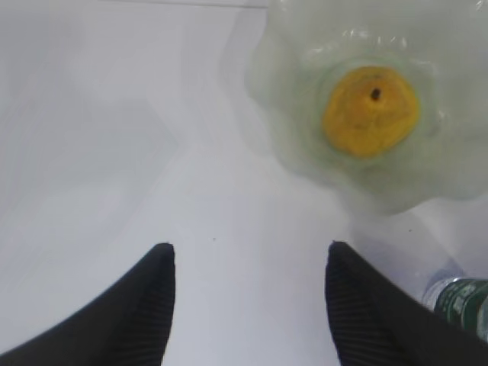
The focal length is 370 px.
The distance from the fingertips to the pear is eighteen centimetres.
In the gripper's camera frame, the direction toward the bottle is down.
The Euclidean distance from the gripper fingertips to the plate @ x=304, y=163 is twenty-two centimetres.
